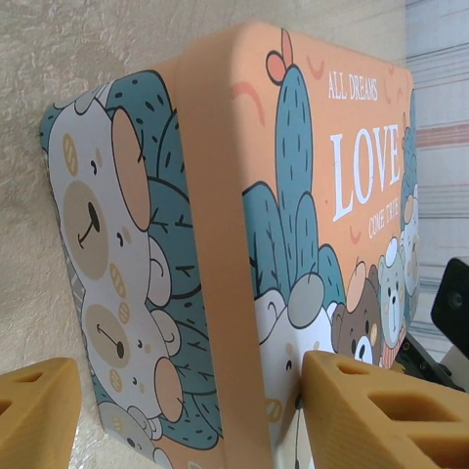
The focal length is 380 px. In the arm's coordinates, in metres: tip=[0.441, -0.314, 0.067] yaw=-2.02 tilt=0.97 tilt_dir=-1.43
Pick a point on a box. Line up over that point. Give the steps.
Box: at (205, 245)
Going straight down, the gripper lands at: (190, 376)
Error right in the picture ≈ -0.004 m
Error up in the picture ≈ 0.031 m
Picture right, in the arm's axes = (cos(yaw), sin(yaw)) = (cos(-2.02), sin(-2.02)) = (-0.434, -0.901)
Picture up, in the arm's axes = (-sin(yaw), cos(yaw)) = (0.901, -0.434)
Move = error right × picture right + error up × picture up = -0.004 × (-0.434, -0.901) + 0.031 × (0.901, -0.434) = (0.030, -0.010) m
Goal = tip + move = (0.441, -0.314) + (0.030, -0.010) = (0.471, -0.324) m
Distance to move = √(0.030² + (-0.010)²) = 0.032 m
Lined up to begin with (within 0.02 m)? 0.032 ≥ 0.02, so no
